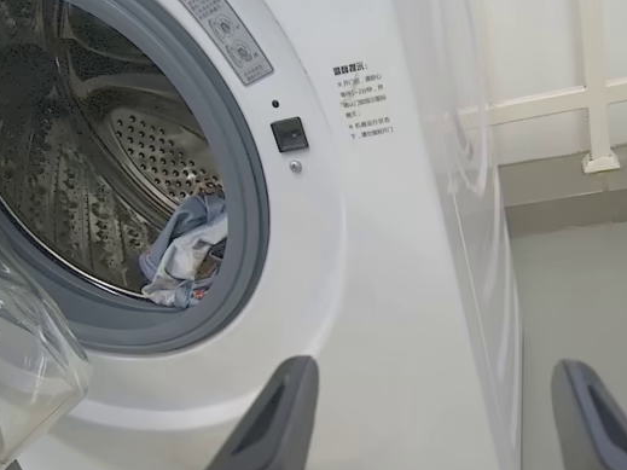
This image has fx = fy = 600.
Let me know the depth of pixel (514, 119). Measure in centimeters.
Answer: 108.1 cm.
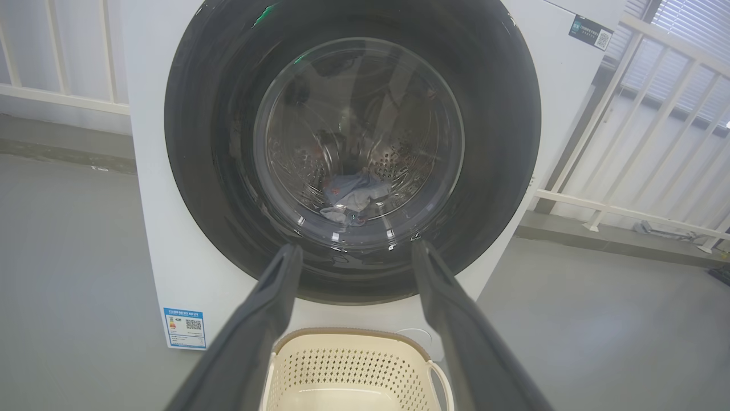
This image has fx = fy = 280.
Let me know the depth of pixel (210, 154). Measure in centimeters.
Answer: 33.8 cm.
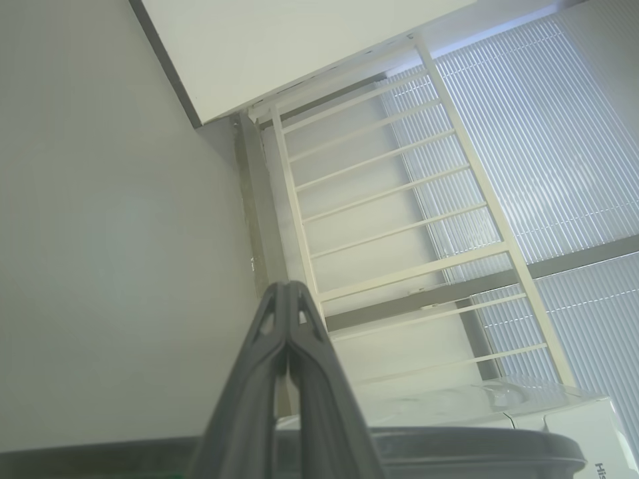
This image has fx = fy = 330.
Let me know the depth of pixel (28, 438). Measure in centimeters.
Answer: 44.0 cm.
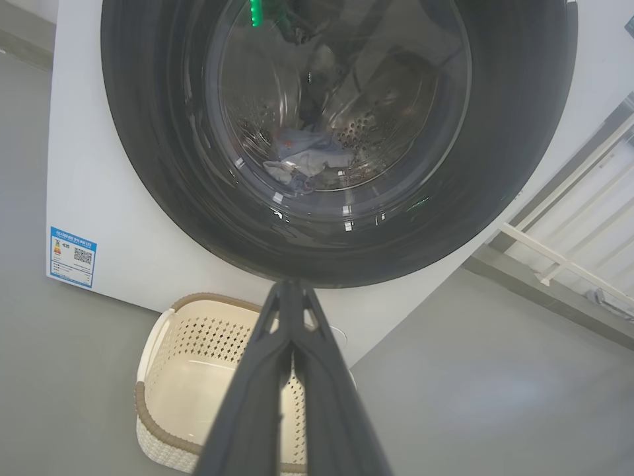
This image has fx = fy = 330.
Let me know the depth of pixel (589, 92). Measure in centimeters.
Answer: 35.4 cm.
